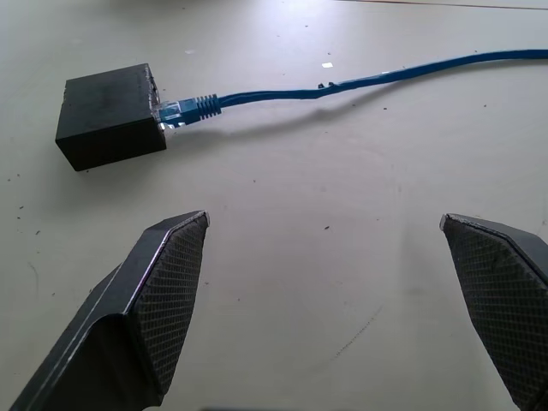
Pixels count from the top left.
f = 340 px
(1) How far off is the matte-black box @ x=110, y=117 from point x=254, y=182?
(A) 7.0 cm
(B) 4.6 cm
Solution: (A)
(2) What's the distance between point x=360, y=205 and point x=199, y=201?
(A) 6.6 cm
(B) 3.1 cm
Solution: (A)
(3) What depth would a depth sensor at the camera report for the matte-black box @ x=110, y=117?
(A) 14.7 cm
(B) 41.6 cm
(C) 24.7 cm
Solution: (A)
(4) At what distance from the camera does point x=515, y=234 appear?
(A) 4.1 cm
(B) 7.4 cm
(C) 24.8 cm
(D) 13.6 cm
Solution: (B)
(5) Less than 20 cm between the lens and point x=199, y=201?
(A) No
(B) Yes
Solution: (B)
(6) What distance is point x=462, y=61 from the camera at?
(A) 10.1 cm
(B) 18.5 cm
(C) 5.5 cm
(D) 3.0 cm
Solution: (B)
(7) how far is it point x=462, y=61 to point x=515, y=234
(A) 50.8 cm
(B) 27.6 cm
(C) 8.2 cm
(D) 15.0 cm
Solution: (D)
